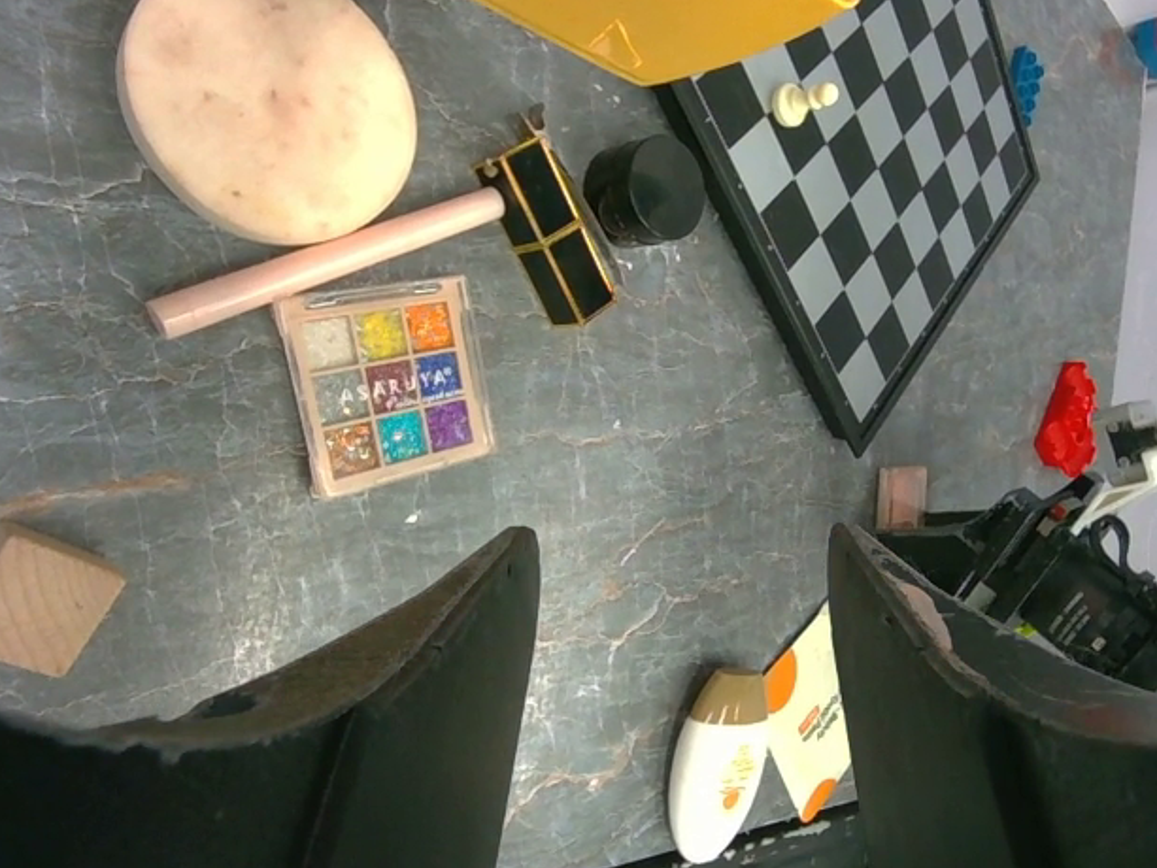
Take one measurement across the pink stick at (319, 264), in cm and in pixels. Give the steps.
Real span ≈ 12.8 cm
Edges: (154, 322), (502, 202)
Span in the image = √((502 − 154)² + (322 − 202)²) = 368 px
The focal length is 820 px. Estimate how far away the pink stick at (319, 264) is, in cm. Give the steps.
Distance = focal length × real span ÷ span in the image = 820 × 12.8 ÷ 368 = 28.5 cm
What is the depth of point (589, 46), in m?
0.231
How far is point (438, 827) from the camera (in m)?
0.087
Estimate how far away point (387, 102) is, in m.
0.285
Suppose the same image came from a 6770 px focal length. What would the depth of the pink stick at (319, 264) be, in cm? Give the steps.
Distance = focal length × real span ÷ span in the image = 6770 × 12.8 ÷ 368 = 235.5 cm
